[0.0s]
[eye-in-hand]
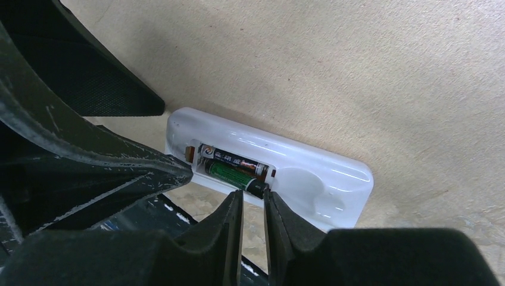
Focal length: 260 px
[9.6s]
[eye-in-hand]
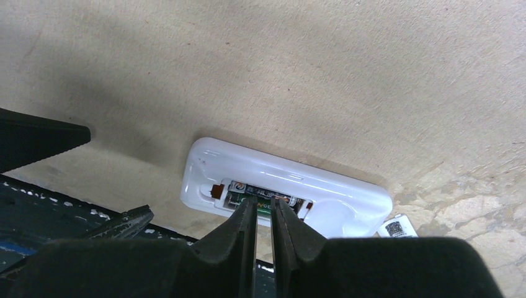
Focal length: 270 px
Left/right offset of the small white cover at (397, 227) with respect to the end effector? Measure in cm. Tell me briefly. Probably 9.8 centimetres right.
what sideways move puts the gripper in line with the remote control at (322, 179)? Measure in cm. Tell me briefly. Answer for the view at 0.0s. Something like 3.9 centimetres right.
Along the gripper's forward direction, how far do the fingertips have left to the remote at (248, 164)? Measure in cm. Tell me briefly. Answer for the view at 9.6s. About 1.5 centimetres along the axis.
